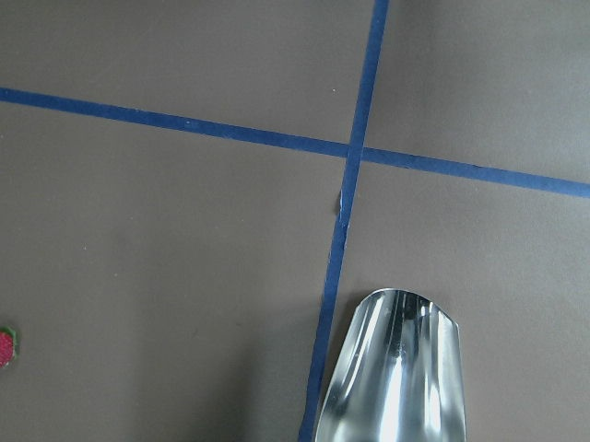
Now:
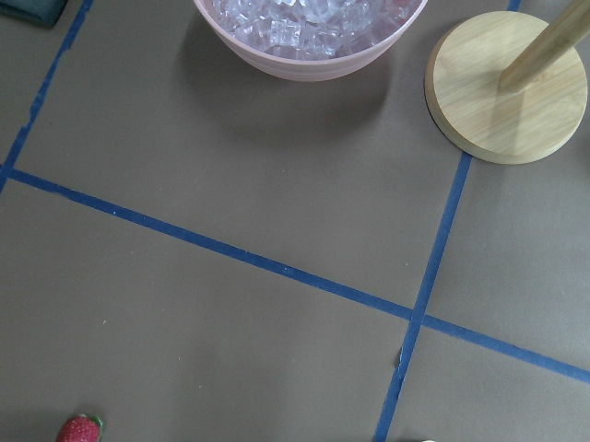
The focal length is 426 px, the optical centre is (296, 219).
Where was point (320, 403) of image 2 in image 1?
[256, 269]
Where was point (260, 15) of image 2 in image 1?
out of view
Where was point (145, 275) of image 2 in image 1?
[24, 161]
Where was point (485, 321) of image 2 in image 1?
[437, 143]
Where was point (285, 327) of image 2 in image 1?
[200, 191]
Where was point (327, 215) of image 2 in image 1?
[228, 46]
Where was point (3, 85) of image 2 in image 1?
out of view
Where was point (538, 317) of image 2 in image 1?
[502, 126]
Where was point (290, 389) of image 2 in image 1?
[219, 259]
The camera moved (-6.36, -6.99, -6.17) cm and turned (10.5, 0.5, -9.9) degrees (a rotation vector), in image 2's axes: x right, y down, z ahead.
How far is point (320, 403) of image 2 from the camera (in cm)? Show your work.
In image 1: (256, 269)
Lens distortion: small
With the camera's turn undone = (256, 269) rotated by (-10.5, -0.5, 9.9) degrees = (235, 342)
Parallax in x = 235 - 320 = -85 px
Pixels from centre = 235 - 296 = -61 px
Depth = (focal length × move right - pixels from centre × move ahead) / parallax = (426 × (-6.36) - (-61) × (-6.17)) / (-85) = (-2709.36 - 376.37) / (-85) = -3085.73 / (-85) = 36.3 cm
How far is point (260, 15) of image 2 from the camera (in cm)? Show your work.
In image 1: out of view, so can't triangulate
Depth ≈ 35.8 cm
